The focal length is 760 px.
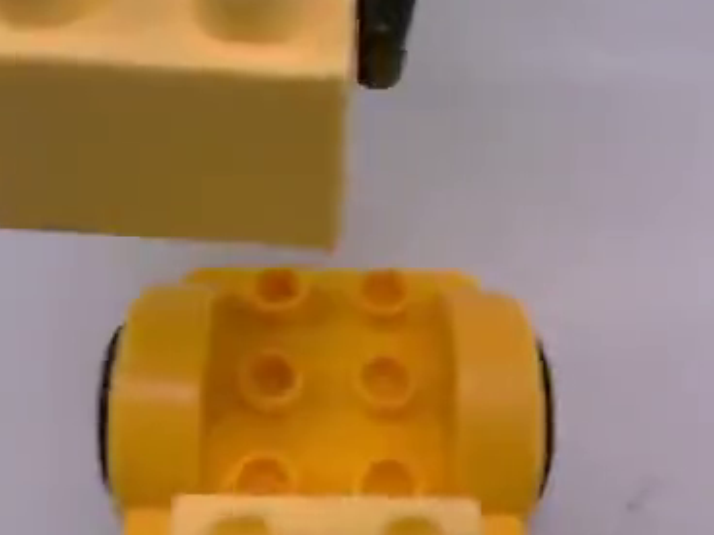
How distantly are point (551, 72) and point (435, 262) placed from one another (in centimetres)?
7.6

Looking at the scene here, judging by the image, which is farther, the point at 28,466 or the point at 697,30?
the point at 697,30

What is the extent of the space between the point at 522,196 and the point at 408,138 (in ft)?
0.101

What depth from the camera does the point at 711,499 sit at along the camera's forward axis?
12.2cm

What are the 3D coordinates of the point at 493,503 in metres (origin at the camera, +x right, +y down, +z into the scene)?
(0.018, 0.030, 0.097)

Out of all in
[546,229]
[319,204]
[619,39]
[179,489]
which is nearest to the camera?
[319,204]

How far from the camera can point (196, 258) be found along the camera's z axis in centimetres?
15.2

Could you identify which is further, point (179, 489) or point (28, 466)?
point (28, 466)

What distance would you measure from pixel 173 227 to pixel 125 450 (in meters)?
0.039

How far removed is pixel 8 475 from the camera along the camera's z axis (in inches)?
4.74

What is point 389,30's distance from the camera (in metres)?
0.074

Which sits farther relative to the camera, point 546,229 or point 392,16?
point 546,229

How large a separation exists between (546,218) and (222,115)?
117 millimetres

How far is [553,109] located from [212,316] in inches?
4.65

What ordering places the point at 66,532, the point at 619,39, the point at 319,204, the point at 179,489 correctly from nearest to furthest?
1. the point at 319,204
2. the point at 179,489
3. the point at 66,532
4. the point at 619,39

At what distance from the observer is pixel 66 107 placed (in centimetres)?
5.8

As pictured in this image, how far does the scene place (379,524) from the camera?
7.4 cm

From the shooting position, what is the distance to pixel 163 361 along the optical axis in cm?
9.8

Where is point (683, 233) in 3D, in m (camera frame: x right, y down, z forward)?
(0.070, -0.007, 0.163)

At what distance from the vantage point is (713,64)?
0.674 feet

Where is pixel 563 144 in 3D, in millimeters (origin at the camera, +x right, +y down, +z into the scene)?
(49, -29, 181)

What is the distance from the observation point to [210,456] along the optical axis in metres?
0.098
